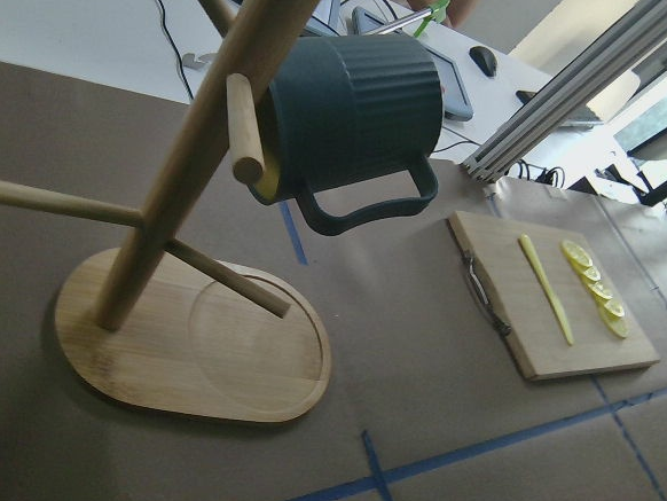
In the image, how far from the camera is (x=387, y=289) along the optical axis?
581 mm

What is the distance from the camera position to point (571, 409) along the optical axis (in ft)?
2.074

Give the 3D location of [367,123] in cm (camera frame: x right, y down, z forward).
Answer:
(1.6, -6.1, 25.5)

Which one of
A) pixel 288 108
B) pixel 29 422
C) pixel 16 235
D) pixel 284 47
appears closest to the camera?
pixel 284 47

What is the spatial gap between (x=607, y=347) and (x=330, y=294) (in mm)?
442

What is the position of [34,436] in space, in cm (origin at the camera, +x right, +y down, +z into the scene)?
(-18.2, 11.3, 32.2)

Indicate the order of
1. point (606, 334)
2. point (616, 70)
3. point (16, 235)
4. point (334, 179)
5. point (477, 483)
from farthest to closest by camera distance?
point (606, 334) > point (616, 70) > point (477, 483) > point (16, 235) > point (334, 179)

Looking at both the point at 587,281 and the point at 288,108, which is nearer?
the point at 288,108

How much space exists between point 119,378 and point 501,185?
2.192 feet

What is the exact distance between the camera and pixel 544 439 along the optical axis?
1.890 feet

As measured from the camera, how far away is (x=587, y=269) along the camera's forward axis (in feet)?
2.671

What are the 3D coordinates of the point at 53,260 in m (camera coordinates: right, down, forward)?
(-0.201, 0.007, 0.381)

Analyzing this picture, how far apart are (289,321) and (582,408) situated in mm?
402

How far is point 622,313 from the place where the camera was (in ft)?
2.566

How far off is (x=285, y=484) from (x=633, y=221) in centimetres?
96.6

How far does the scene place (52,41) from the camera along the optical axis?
570 millimetres

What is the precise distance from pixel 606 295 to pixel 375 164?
66.0 centimetres

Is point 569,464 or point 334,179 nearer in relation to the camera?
point 334,179

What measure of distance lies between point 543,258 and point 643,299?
27.9 cm

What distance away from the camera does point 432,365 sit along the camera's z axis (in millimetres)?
551

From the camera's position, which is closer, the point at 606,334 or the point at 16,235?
the point at 16,235

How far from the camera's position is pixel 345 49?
10.09 inches

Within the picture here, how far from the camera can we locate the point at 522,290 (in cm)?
68.7
